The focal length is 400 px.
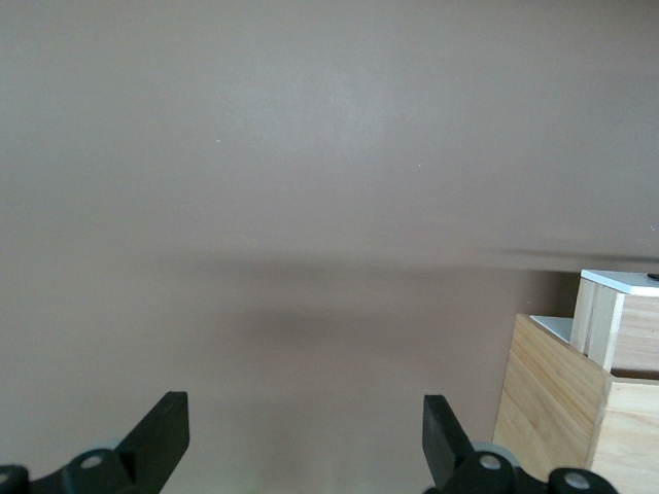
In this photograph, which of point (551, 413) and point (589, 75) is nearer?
point (551, 413)

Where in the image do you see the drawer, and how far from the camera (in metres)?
[618, 318], 0.421 metres

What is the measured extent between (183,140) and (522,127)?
0.458 meters

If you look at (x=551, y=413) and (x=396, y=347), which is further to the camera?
(x=396, y=347)

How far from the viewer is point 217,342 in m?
0.595

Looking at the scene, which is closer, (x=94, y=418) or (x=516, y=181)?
(x=516, y=181)

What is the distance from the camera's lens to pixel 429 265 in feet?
1.896

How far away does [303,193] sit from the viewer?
1.810 ft

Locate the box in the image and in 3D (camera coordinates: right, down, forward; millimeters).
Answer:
(556, 412), at (273, 196, 482)

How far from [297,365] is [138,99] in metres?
0.433

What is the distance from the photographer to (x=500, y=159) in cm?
54.8

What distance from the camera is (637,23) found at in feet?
1.686

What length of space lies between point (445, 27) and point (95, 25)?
445mm

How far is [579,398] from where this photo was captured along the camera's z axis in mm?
444

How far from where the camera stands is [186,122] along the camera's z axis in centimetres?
52.7

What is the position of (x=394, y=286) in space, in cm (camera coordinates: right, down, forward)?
(9.1, 5.1, 58.3)

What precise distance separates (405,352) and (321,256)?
0.196 meters

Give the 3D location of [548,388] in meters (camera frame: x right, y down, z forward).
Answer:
(0.274, 0.174, 0.503)

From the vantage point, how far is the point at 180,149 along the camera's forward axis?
534 millimetres
